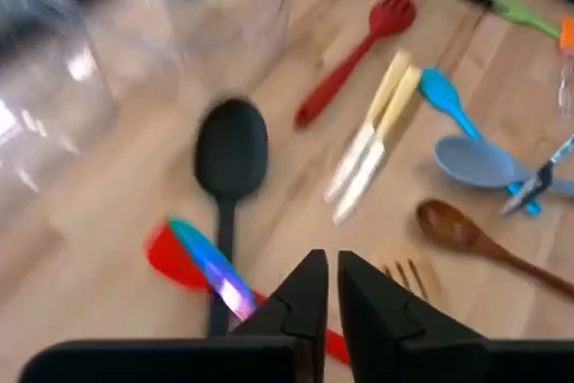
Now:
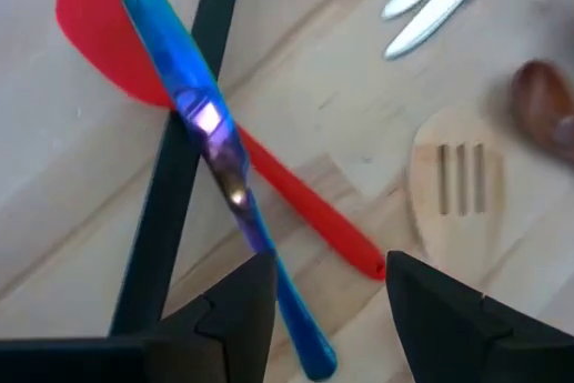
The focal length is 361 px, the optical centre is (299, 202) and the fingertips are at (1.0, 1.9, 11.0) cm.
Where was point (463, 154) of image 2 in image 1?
[402, 270]
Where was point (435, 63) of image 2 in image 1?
[365, 220]
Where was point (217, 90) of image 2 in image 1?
[236, 271]
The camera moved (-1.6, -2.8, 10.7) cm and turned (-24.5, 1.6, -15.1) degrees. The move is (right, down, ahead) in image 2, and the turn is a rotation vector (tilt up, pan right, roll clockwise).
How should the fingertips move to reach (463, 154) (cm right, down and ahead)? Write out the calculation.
Same point in image 1: (402, 270)
Lens distortion: small
With the camera's turn undone = (402, 270) rotated by (24.5, -1.6, 15.1) degrees = (390, 138)
Shift in x = 390 − 463 = -73 px
Pixels from centre = 390 − 299 = 91 px
Depth = (focal length × move right − pixels from centre × move ahead) / shift = (361 × (-1.6) − 91 × 10.7) / (-73) = (-577.6 − 973.7) / (-73) = -1551.3 / (-73) = 21.3 cm
Right of the camera = (x − centre x) × depth / focal length = (463 − 299) × 21.3 / 361 = 9.7 cm
Down from the camera = (y − centre y) × depth / focal length = (154 − 202) × 21.3 / 361 = -2.8 cm
From the fingertips = (right, down, depth) − fingertips = (9.7, -2.8, 21.3) − (1.0, 1.9, 11.0) = (8.7, -4.7, 10.3) cm
Between the fingers? no
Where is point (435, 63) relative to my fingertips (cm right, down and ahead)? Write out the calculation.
Same point in image 1: (365, 220)
Lens distortion: small
With the camera's turn undone = (365, 220) rotated by (24.5, -1.6, 15.1) degrees = (372, 78)
Shift in x = 372 − 435 = -63 px
Pixels from centre = 372 − 299 = 73 px
Depth = (focal length × move right − pixels from centre × move ahead) / shift = (361 × (-1.6) − 73 × 10.7) / (-63) = (-577.6 − 781.1) / (-63) = -1358.7 / (-63) = 21.6 cm
Right of the camera = (x − centre x) × depth / focal length = (435 − 299) × 21.6 / 361 = 8.1 cm
Down from the camera = (y − centre y) × depth / focal length = (63 − 202) × 21.6 / 361 = -8.3 cm
From the fingertips = (right, down, depth) − fingertips = (8.1, -8.3, 21.6) − (1.0, 1.9, 11.0) = (7.1, -10.2, 10.6) cm
Between the fingers? no
